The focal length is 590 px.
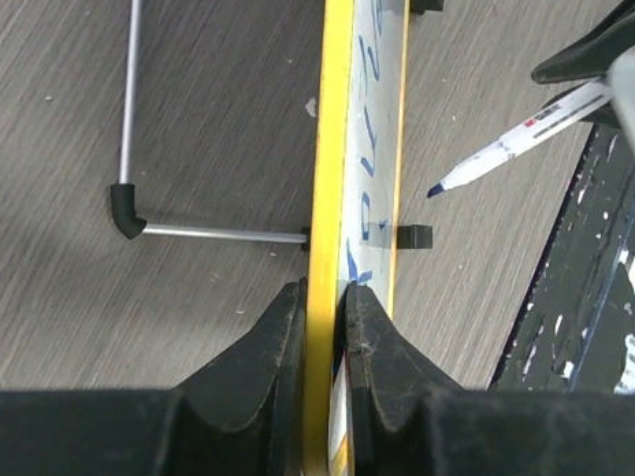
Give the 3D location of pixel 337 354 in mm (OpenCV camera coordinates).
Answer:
(4, 24, 123)

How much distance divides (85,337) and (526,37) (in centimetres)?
32.6

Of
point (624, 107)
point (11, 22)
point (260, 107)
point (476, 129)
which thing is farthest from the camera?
point (476, 129)

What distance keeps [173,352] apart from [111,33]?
15.7cm

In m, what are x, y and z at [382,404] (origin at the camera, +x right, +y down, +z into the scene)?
(0.008, 0.021, 0.074)

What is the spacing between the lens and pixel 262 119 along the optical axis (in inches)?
12.31

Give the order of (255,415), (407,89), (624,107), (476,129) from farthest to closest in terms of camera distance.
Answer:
(476,129)
(407,89)
(624,107)
(255,415)

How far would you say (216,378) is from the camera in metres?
0.09

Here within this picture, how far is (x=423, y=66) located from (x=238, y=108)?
0.12 meters

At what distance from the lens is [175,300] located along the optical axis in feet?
0.97

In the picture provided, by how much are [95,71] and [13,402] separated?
0.893ft

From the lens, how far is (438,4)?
334 mm

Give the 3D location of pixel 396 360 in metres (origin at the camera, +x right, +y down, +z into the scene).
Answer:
(0.012, 0.019, 0.093)

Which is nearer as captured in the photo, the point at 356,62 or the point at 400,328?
the point at 356,62

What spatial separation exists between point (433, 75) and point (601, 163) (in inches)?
6.09

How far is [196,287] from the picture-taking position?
0.30m

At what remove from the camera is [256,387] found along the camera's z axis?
0.08 metres

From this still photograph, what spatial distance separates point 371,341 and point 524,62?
343 mm

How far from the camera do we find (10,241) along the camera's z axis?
265 mm

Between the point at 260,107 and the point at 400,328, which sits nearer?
the point at 260,107

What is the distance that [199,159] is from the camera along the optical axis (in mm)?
299

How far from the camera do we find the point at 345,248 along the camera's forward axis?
5.07 inches

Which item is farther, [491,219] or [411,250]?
[491,219]
